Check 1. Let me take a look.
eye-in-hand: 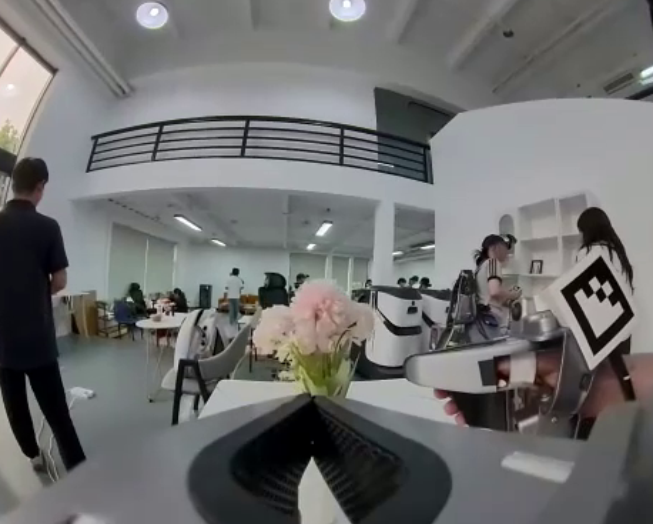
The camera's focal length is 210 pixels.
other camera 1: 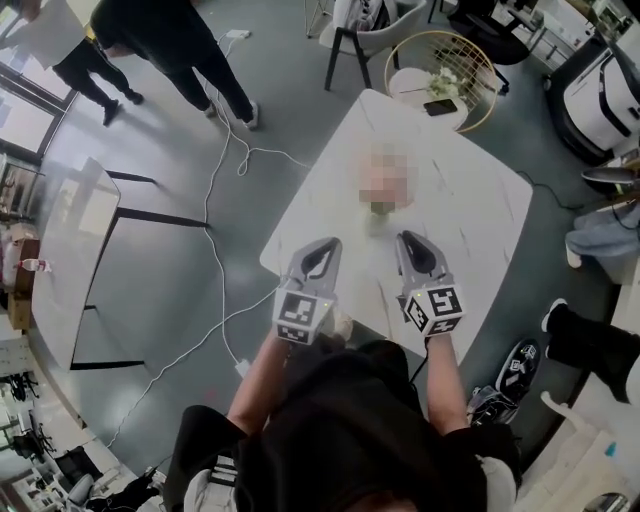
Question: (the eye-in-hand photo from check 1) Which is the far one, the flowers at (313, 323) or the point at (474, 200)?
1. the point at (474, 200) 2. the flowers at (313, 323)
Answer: 1

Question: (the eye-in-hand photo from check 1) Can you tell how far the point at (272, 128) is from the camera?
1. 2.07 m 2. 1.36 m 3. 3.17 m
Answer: 3

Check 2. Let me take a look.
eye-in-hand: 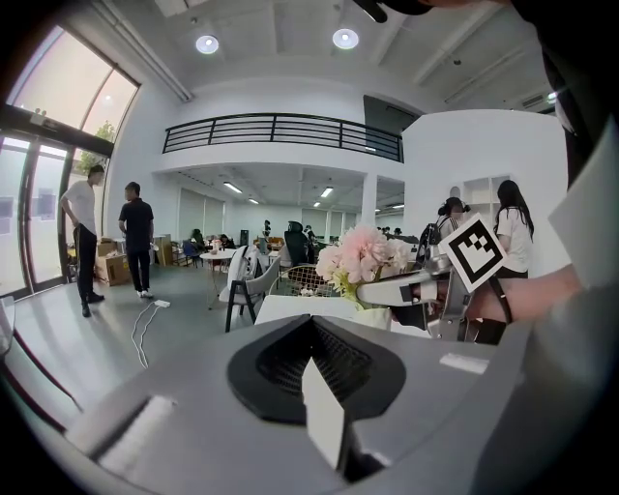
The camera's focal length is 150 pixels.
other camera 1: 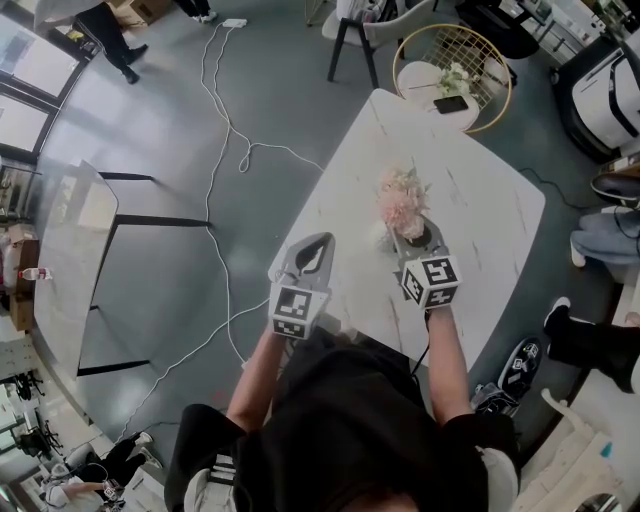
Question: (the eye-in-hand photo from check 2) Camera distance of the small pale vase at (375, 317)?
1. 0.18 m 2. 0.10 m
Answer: 1

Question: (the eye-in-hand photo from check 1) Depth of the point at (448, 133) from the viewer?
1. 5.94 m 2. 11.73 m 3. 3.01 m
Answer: 3

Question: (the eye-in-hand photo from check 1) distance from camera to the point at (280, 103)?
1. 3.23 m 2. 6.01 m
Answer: 1

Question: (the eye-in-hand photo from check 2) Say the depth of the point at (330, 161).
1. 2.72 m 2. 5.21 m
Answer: 1

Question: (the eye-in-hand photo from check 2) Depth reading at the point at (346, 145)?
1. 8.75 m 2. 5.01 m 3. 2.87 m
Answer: 3

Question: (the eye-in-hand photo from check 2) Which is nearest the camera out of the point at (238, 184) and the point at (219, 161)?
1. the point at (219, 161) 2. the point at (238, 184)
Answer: 1

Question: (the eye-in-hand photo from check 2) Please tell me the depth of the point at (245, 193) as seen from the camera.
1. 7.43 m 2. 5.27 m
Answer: 2

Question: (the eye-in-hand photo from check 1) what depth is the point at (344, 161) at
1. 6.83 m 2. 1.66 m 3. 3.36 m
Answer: 3

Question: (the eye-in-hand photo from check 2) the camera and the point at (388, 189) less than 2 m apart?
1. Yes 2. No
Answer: 2

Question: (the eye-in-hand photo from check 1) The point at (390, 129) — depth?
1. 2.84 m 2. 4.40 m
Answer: 2

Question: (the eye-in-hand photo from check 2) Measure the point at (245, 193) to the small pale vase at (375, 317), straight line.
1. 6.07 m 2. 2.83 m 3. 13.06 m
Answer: 1

